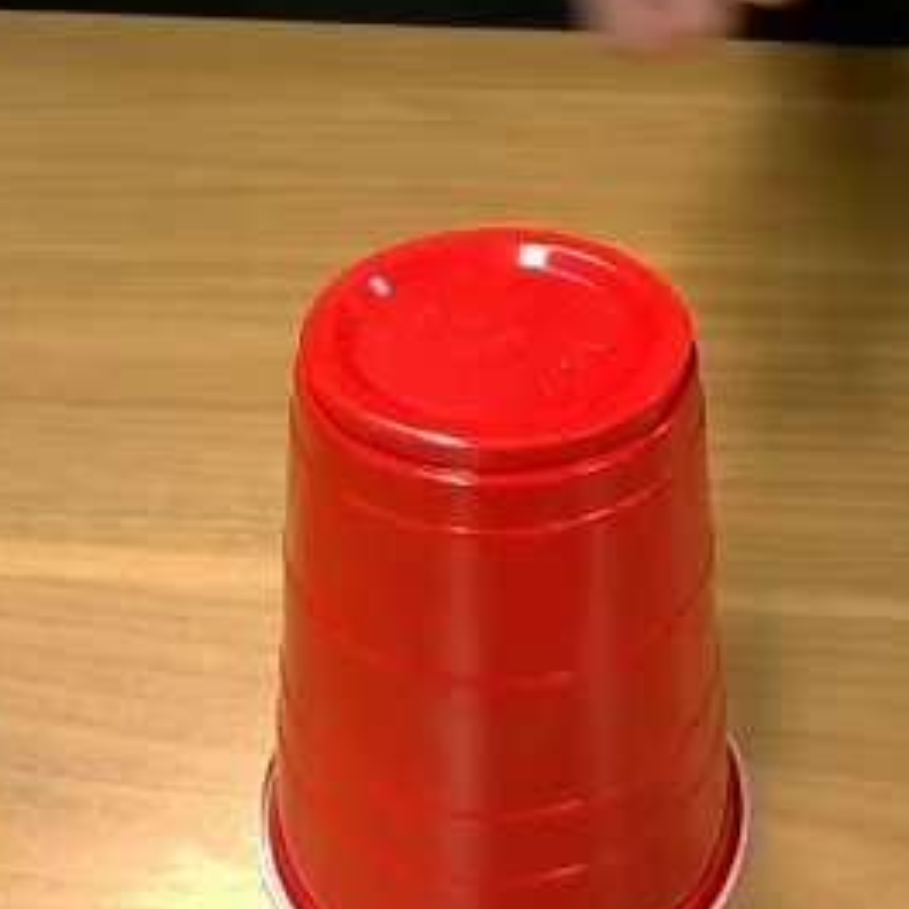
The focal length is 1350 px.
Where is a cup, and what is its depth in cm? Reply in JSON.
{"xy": [504, 786], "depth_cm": 20.4}
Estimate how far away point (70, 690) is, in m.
0.288
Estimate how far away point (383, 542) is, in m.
0.190
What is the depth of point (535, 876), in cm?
21.3
